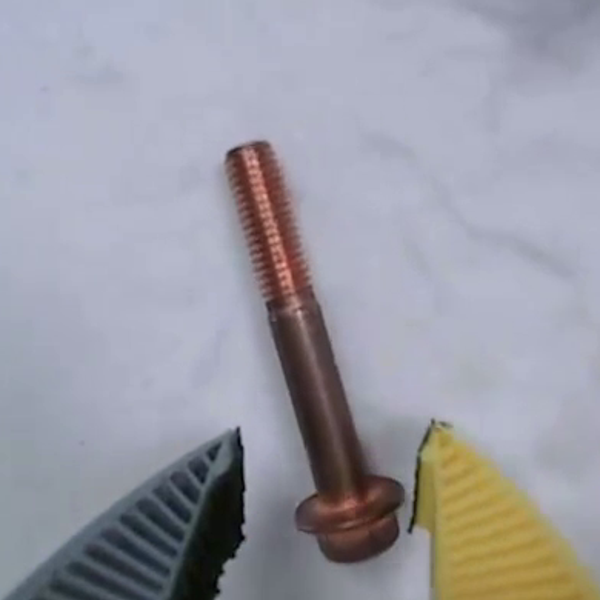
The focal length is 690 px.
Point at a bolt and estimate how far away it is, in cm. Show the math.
Location: (303, 357)
Edges: (283, 175), (360, 561)
Size in pixels = sqrt((360 - 283)**2 + (561 - 175)**2) = 394 px
True size ~ 7.2 cm
Distance from the camera = focal length * true size / size in pixels = 690 * 7.2 / 394 = 12.6 cm
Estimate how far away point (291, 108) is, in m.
0.13
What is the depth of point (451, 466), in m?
0.11
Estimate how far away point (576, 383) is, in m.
0.13
